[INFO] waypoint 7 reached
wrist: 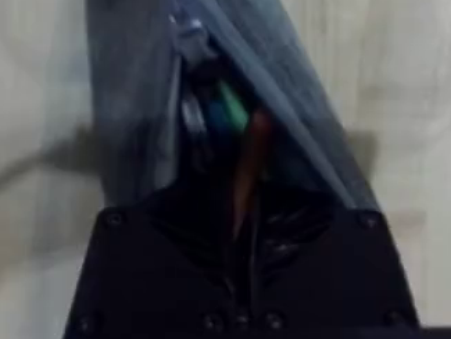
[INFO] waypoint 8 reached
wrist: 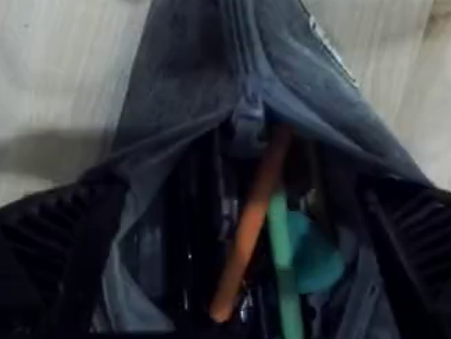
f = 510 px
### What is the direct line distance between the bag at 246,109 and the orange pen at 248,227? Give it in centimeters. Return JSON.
{"estimate_cm": 5.4}

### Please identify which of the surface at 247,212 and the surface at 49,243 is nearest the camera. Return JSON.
{"estimate": "surface at 49,243"}

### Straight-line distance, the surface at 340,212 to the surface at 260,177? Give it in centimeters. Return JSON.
{"estimate_cm": 4.0}

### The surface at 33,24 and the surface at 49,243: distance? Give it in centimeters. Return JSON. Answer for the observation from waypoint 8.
{"estimate_cm": 13.1}

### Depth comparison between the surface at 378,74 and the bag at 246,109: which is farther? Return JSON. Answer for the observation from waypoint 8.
{"estimate": "surface at 378,74"}

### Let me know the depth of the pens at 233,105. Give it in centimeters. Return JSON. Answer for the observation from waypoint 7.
{"estimate_cm": 19.2}

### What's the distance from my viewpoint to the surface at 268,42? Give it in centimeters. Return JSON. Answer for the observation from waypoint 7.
{"estimate_cm": 19.0}

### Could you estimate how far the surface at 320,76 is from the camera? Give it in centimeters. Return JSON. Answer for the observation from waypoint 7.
{"estimate_cm": 26.3}

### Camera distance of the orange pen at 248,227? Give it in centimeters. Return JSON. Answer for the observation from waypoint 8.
{"estimate_cm": 21.7}

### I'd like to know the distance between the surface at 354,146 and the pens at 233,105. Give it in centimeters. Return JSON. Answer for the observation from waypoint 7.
{"estimate_cm": 10.2}

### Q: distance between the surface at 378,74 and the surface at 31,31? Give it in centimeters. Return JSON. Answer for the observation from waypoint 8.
{"estimate_cm": 18.3}

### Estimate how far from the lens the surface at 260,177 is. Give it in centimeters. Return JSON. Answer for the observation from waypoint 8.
{"estimate_cm": 21.4}

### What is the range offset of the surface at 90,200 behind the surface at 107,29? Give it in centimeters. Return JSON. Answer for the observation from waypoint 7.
{"estimate_cm": 4.8}

